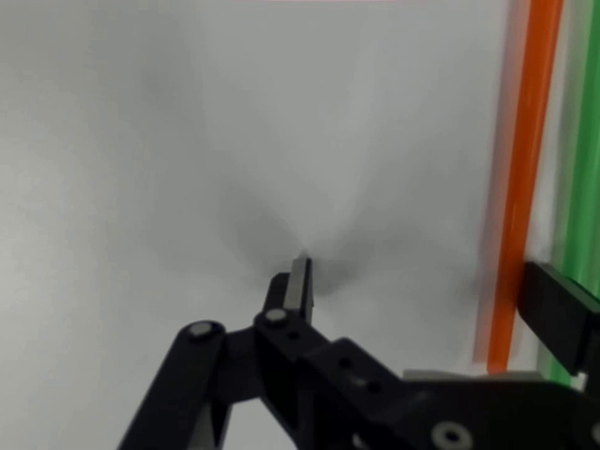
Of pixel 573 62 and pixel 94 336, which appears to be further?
pixel 94 336

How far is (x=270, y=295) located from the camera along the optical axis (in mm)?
135

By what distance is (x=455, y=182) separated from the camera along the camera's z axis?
0.452 feet

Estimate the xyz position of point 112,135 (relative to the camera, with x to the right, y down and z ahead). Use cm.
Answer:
(-5.9, -2.8, 13.9)

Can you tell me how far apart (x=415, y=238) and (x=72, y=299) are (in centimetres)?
13.2

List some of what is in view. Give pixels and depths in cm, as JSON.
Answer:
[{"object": "orange straw", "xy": [525, 169], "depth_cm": 13.2}]

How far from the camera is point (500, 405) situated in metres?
0.08

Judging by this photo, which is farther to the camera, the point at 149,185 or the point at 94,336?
the point at 94,336

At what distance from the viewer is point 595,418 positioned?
69 millimetres

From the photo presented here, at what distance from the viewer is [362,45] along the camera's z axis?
0.396 ft

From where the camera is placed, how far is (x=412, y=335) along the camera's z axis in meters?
0.17

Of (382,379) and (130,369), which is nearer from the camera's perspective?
(382,379)

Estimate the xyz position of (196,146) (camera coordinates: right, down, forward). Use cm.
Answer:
(-3.3, -2.5, 13.9)

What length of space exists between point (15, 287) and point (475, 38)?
0.597 ft

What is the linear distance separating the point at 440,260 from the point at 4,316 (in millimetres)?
170

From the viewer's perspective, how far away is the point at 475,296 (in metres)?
0.16

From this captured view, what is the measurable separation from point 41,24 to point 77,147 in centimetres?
3.5

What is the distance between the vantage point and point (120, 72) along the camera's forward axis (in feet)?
0.43
